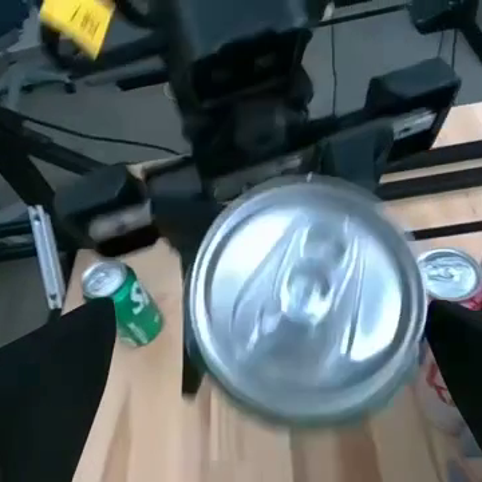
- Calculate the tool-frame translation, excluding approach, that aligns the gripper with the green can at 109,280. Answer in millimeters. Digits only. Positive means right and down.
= (-161, 159)
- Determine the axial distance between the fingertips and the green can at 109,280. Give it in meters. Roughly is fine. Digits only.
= 0.35
